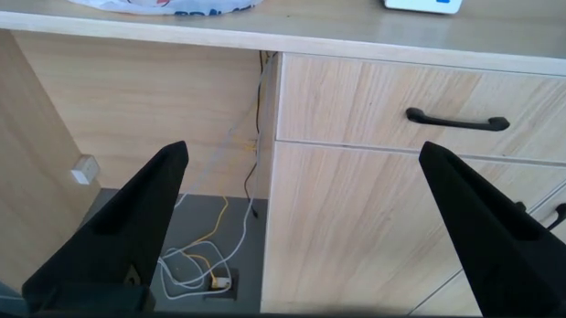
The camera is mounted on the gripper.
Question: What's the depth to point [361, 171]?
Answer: 43.3 cm

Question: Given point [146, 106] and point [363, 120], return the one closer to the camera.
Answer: point [363, 120]

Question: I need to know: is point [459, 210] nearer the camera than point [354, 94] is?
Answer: yes

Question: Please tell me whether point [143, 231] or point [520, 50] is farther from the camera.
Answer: point [520, 50]

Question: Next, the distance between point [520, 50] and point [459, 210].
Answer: 32.0 cm

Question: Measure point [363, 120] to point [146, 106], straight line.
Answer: 84.1 cm

